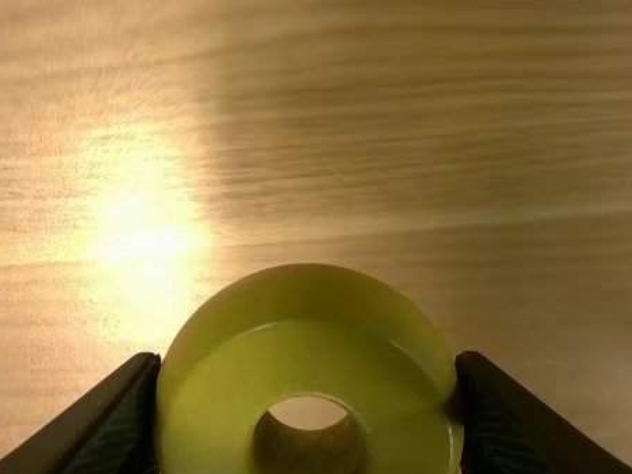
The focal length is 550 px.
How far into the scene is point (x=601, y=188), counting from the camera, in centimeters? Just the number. 17.3
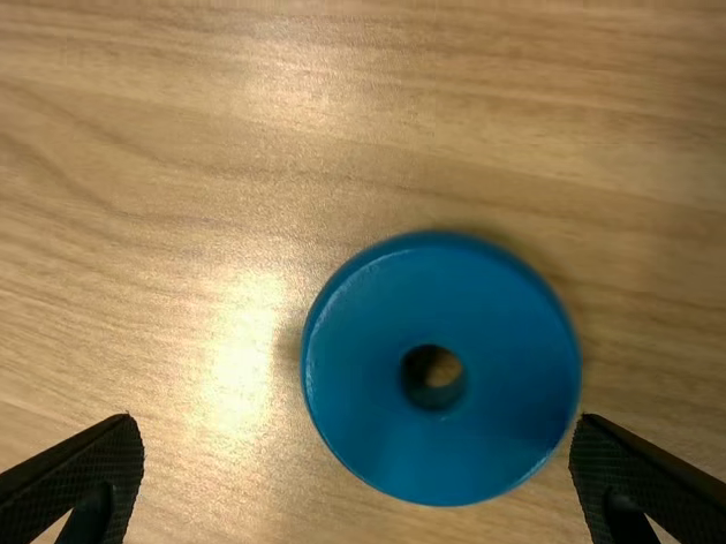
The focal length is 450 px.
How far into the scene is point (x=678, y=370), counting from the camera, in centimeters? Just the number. 11.0
